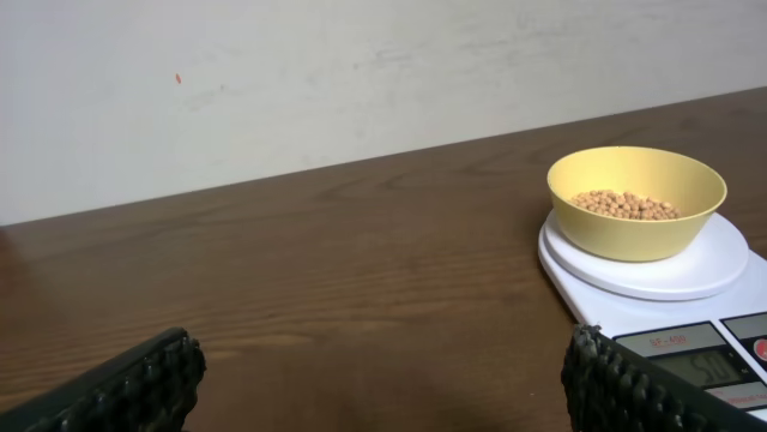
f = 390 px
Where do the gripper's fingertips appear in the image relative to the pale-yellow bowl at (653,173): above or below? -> In the image, the gripper's fingertips are below the pale-yellow bowl at (653,173).
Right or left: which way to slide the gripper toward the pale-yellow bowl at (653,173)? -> Should be right.
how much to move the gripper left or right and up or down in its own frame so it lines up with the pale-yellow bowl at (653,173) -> Shift 22.9 cm right and 4.0 cm down.
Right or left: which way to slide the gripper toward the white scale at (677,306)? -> Should be right.
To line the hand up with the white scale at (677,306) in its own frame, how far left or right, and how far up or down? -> It's 19.8 cm right and 9.8 cm down in the gripper's frame.
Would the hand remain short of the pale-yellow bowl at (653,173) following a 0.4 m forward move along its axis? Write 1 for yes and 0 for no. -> 0
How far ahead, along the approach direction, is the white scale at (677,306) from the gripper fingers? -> 13.8 cm forward.
